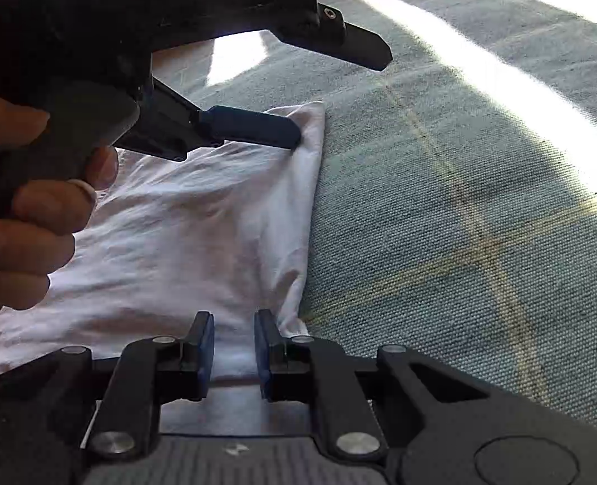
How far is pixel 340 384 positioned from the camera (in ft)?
0.261

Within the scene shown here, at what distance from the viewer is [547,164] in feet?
0.520

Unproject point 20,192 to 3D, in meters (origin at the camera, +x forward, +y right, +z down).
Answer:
(0.103, -0.082, -0.015)

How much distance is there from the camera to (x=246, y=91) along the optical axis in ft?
1.028

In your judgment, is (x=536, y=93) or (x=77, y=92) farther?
(x=536, y=93)

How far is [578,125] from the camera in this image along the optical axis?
0.543 feet

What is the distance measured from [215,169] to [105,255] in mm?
82

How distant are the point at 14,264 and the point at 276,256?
102 mm

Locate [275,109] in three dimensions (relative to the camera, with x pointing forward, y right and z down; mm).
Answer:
(262, -14, -87)

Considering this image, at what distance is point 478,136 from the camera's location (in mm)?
183

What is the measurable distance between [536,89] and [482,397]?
19.2 cm

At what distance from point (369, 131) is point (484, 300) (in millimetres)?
119

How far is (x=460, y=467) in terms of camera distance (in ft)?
0.172

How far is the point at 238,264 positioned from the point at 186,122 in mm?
85

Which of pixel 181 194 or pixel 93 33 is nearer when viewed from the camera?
pixel 93 33

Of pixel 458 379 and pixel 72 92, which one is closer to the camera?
pixel 458 379

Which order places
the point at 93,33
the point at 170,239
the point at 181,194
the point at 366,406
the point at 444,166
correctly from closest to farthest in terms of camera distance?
the point at 366,406, the point at 93,33, the point at 444,166, the point at 170,239, the point at 181,194

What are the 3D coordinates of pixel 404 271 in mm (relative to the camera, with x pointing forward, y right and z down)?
(152, 40, 11)

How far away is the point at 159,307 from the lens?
17.4 cm

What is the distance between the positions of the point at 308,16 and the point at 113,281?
0.517 feet

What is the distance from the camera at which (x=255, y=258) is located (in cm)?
17.5

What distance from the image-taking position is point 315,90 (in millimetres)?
270

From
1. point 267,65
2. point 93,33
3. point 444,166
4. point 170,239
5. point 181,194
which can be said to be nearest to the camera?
point 93,33
